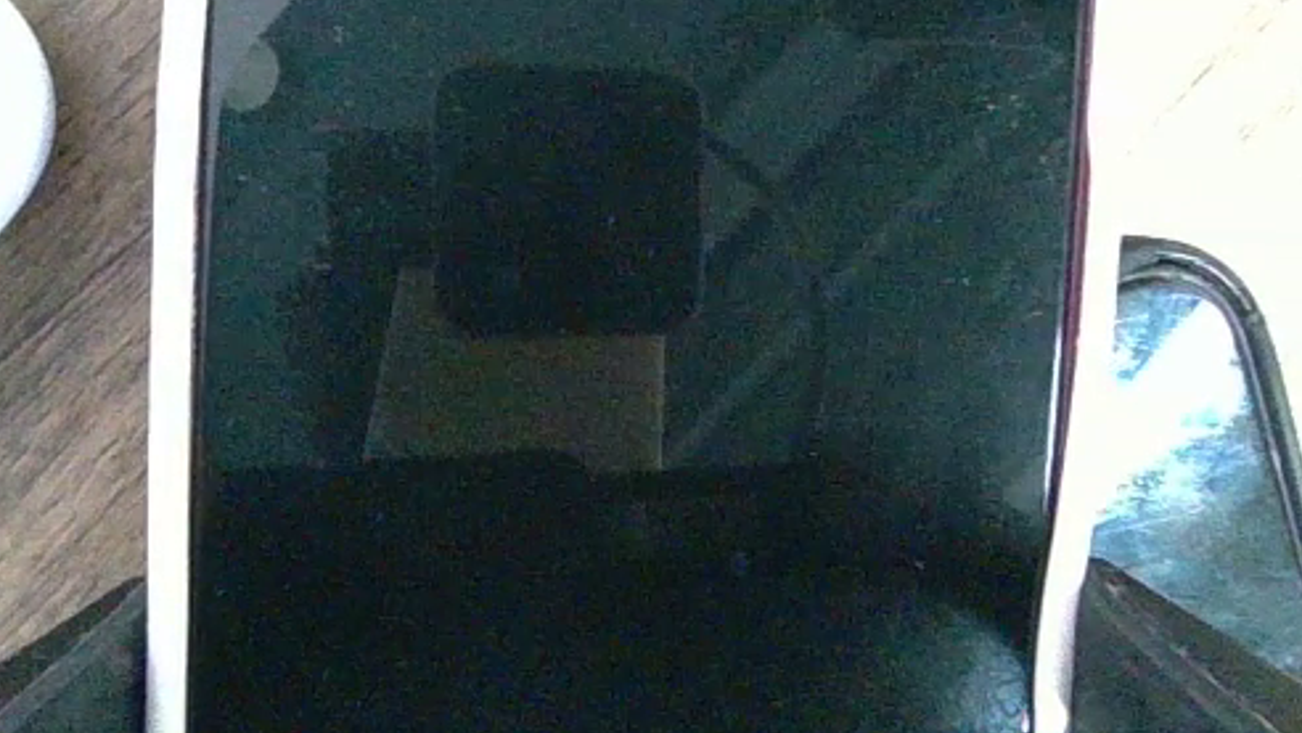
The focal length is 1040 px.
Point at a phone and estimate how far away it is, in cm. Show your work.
Pixel: (625, 83)
Edges: (157, 232), (1080, 251)
Size in the image = √((1080 - 157)² + (251 - 232)²) = 923 px
Real size ≈ 7.3 cm
Distance = focal length × real size / size in the image = 1040 × 7.3 / 923 = 8.2 cm
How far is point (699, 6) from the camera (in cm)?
8.1
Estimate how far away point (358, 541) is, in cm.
8.0
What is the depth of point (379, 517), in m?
0.080
